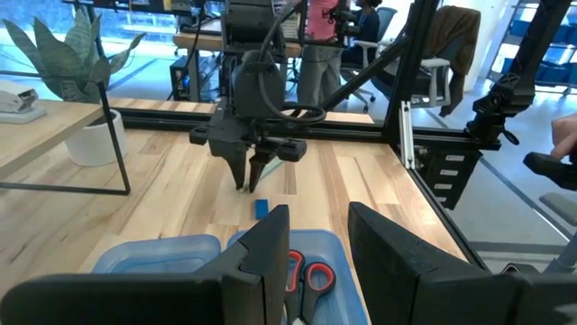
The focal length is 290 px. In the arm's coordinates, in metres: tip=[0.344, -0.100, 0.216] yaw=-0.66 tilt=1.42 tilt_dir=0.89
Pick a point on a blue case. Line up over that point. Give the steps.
Blue case: at (317, 243)
Spot straight below the gripper: below the picture
Gap right in the picture ≈ 0.043 m
Gap up in the picture ≈ 0.194 m
Picture right, in the arm's axes = (cos(yaw), sin(yaw)) = (cos(-0.66), sin(-0.66)) = (0.790, -0.613)
Picture up, in the arm's axes = (-sin(yaw), cos(yaw)) = (0.613, 0.790)
Move = gap right · picture right + gap up · picture up = 0.043 · (0.790, -0.613) + 0.194 · (0.613, 0.790) = (0.153, 0.127) m
Target = tip + move = (0.344, -0.100) + (0.153, 0.127) = (0.497, 0.027) m
Length of the move = √(0.153² + 0.127²) = 0.199 m
Already lined up (within 0.02 m)? 0.199 ≥ 0.02, so no
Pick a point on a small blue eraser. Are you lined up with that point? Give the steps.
Small blue eraser: at (261, 203)
Spot straight below the gripper: below the picture
Gap right in the picture ≈ -0.036 m
Gap up in the picture ≈ 0.287 m
Picture right, in the arm's axes = (cos(yaw), sin(yaw)) = (cos(-0.66), sin(-0.66)) = (0.790, -0.613)
Picture up, in the arm's axes = (-sin(yaw), cos(yaw)) = (0.613, 0.790)
Move = gap right · picture right + gap up · picture up = -0.036 · (0.790, -0.613) + 0.287 · (0.613, 0.790) = (0.147, 0.249) m
Target = tip + move = (0.344, -0.100) + (0.147, 0.249) = (0.491, 0.149) m
Length of the move = √(0.147² + 0.249²) = 0.289 m
Lined up (within 0.02 m)? 0.289 ≥ 0.02, so no
